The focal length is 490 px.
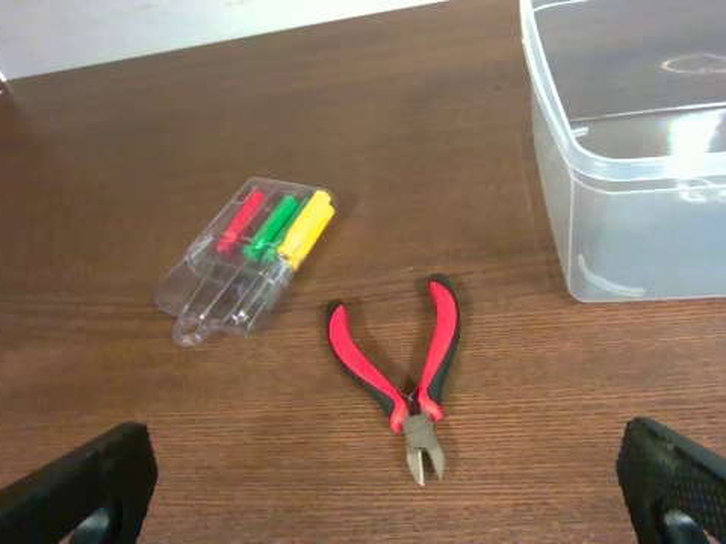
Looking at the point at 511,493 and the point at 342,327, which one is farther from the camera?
the point at 342,327

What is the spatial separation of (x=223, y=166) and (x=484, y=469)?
0.312m

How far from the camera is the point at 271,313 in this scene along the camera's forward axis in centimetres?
29.2

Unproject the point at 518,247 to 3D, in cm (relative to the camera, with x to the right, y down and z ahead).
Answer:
(9.0, -1.5, 28.2)

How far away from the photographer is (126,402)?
0.896 feet

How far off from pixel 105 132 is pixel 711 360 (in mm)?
534

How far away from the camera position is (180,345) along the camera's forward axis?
29.1 cm

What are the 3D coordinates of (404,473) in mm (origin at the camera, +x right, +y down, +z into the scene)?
(18, 88, 213)

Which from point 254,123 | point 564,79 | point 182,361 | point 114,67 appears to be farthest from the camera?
point 114,67

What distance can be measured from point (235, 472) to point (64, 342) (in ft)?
0.524

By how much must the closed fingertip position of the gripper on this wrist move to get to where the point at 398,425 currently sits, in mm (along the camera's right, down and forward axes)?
(12, 36, 127)

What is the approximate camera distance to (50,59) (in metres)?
0.644

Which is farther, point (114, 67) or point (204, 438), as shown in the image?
point (114, 67)

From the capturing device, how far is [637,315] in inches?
9.26

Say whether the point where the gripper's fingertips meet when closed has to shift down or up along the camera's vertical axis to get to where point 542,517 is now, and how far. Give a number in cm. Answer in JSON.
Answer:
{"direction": "down", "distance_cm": 6.3}

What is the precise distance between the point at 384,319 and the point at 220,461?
108mm

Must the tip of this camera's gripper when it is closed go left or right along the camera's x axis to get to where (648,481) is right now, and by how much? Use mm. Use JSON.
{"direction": "right", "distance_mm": 46}

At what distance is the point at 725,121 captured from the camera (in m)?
0.310

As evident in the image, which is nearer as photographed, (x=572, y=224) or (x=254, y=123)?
(x=572, y=224)

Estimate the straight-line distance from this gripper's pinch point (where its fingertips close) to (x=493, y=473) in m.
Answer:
0.131

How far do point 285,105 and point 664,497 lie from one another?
0.438 meters

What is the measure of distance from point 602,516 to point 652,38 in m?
0.273

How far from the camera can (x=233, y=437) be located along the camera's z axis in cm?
24.4

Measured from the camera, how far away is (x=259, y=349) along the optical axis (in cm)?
27.6

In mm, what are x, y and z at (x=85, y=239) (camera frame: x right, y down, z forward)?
(-211, -25, 384)

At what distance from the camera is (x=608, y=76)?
31.0 centimetres

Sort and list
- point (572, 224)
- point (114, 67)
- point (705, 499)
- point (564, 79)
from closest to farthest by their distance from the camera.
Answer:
point (705, 499), point (572, 224), point (564, 79), point (114, 67)
